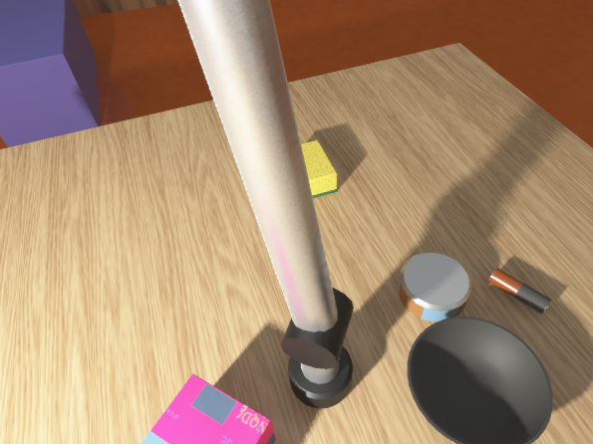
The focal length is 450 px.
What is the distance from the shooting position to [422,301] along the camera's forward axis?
0.52m

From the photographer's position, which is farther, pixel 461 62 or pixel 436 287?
pixel 461 62

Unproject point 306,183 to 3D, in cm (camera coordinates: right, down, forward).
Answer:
(0.6, -2.4, 28.0)

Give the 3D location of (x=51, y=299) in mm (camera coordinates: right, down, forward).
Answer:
(-324, 102, 598)

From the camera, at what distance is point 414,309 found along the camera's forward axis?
0.54m

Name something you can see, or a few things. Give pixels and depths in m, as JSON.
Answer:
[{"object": "can", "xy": [434, 287], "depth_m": 0.532}, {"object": "bowl", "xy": [479, 385], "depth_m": 0.482}, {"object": "battery", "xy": [519, 291], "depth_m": 0.540}]

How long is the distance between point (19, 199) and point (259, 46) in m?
0.68

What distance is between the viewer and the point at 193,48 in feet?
8.30

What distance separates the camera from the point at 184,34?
265.0 cm

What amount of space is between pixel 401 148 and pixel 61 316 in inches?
22.31

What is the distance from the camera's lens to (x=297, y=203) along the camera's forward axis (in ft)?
0.92

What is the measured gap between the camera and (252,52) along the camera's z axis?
0.681ft

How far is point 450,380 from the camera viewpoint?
48.8 cm

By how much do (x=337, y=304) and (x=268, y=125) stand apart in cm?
21.5

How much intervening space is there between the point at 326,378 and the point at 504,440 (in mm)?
180

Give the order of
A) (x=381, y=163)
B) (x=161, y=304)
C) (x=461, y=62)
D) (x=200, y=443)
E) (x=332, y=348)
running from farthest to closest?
(x=461, y=62) → (x=381, y=163) → (x=161, y=304) → (x=200, y=443) → (x=332, y=348)

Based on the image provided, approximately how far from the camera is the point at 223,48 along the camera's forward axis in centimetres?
20.4

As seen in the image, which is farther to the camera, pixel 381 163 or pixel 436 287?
pixel 381 163
